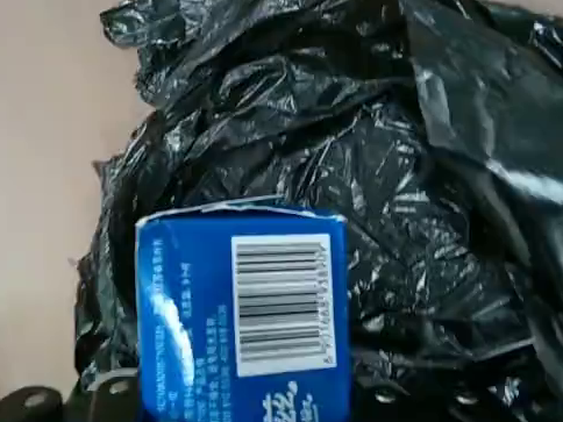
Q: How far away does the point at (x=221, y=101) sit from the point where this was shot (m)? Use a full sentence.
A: The range from the camera to the point at (x=221, y=101) is 0.270 m.
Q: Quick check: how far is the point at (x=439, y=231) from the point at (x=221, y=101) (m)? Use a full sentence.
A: Taking depth into account, the point at (x=439, y=231) and the point at (x=221, y=101) are 0.151 m apart.
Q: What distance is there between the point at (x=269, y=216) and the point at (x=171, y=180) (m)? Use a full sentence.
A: From the point at (x=269, y=216) to the point at (x=171, y=180) it is 0.216 m.
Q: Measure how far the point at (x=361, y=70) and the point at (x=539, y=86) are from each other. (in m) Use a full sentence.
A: Measured point to point, the point at (x=361, y=70) and the point at (x=539, y=86) are 0.099 m apart.
